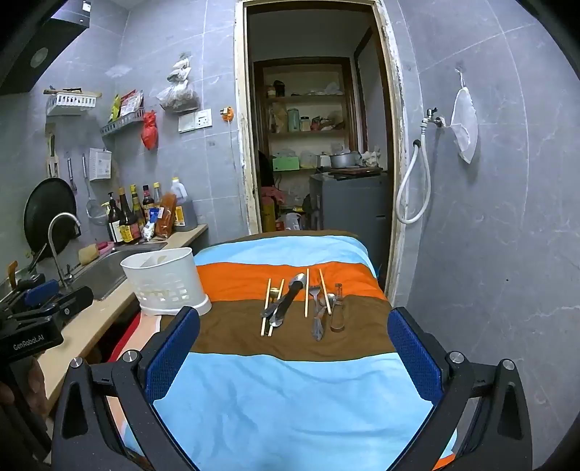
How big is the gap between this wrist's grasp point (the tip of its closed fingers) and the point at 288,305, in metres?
0.306

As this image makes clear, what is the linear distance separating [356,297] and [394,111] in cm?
91.0

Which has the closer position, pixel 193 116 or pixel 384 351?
pixel 384 351

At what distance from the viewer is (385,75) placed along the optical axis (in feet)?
2.600

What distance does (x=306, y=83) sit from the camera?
188.5 centimetres

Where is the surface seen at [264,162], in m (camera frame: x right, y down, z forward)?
(-0.247, -0.758, 1.959)

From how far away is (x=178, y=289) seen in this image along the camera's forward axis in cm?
38.0

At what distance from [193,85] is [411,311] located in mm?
1645

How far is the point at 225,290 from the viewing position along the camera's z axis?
48.7 centimetres

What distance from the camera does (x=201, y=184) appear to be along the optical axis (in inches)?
37.75

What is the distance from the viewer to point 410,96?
0.760 metres

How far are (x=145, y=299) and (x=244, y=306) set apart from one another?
218mm

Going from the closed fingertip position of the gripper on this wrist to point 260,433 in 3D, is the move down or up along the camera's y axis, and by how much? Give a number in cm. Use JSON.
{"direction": "down", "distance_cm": 17.8}

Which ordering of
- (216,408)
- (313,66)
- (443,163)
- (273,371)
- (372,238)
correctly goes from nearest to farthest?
(216,408) < (273,371) < (443,163) < (372,238) < (313,66)

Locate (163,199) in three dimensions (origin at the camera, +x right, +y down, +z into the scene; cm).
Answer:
(-59.8, -21.0, 90.4)

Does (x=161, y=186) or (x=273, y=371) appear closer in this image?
(x=273, y=371)

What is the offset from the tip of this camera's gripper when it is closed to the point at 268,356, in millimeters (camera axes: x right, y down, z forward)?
(-36, 128, 169)

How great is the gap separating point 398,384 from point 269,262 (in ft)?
1.456

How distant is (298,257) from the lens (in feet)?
2.001

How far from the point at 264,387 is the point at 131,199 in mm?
1086

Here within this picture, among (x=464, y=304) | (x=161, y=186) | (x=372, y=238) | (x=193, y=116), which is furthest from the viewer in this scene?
(x=372, y=238)

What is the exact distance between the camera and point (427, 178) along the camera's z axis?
2.627 ft

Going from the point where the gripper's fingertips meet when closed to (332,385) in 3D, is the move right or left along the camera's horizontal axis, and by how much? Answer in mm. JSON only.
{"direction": "right", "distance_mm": 52}

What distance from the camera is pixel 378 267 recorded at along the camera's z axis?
4.960 feet

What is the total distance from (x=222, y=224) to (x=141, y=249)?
1.326 ft

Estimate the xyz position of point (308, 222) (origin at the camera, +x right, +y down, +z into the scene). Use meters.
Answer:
(0.153, -0.201, 2.024)

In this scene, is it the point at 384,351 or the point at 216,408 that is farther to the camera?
the point at 384,351
